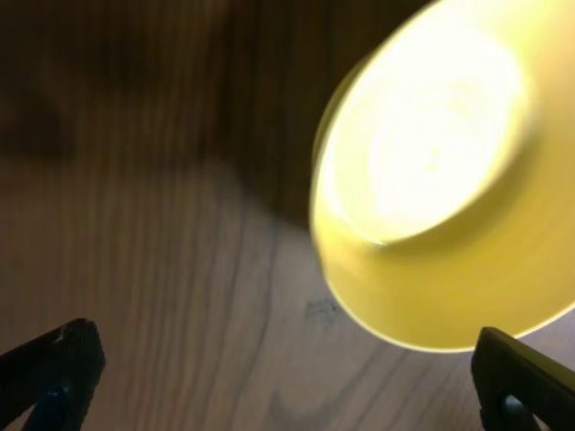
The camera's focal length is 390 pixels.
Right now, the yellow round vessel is 12.3cm from the gripper tips.
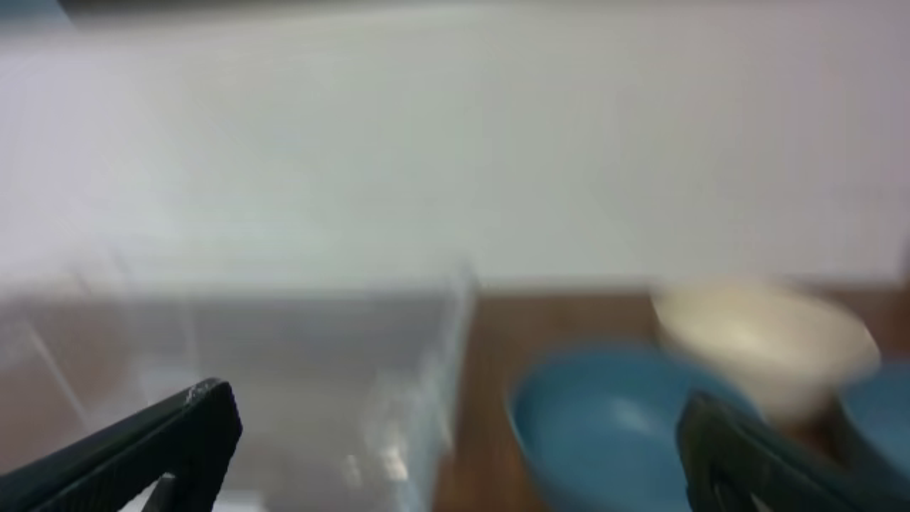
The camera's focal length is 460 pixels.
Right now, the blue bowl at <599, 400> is 33.3cm from the gripper tips.
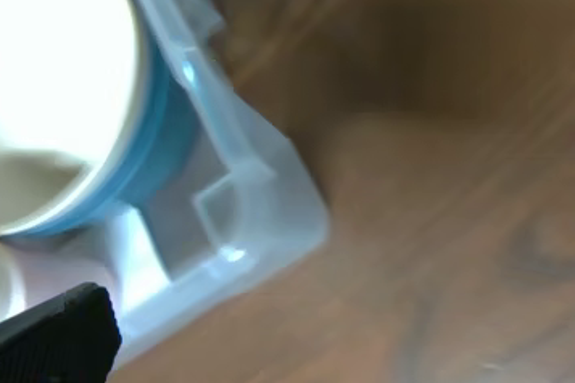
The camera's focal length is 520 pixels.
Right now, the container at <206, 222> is 25.7cm from the gripper tips.
